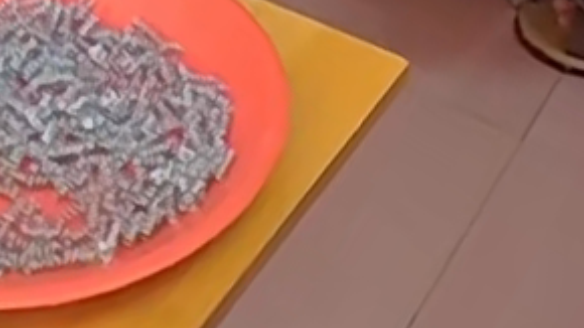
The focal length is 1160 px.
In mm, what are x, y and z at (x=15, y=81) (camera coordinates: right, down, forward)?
(-117, -35, 500)

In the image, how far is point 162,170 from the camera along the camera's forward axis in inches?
18.45

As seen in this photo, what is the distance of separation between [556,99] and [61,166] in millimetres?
857

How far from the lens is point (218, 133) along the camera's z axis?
0.476 meters

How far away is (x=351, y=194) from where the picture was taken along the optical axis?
3.811 feet

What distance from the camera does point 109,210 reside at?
45.7cm

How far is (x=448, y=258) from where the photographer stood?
1170 millimetres

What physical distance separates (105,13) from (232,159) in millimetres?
110

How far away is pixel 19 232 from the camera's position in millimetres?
449

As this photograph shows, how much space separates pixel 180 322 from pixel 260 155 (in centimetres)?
7.2

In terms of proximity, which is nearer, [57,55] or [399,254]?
[57,55]

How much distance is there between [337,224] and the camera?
45.25 inches

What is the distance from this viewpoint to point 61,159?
47.2 centimetres

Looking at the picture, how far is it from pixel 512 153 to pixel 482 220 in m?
0.080

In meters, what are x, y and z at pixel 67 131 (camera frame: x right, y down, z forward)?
(-0.092, -0.013, 0.481)

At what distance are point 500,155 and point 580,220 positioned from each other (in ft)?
0.352

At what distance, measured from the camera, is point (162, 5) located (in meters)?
0.522

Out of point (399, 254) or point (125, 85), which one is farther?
point (399, 254)

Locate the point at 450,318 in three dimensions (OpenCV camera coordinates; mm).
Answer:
(157, 154, 1151)

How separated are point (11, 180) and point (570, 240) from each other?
2.741 feet
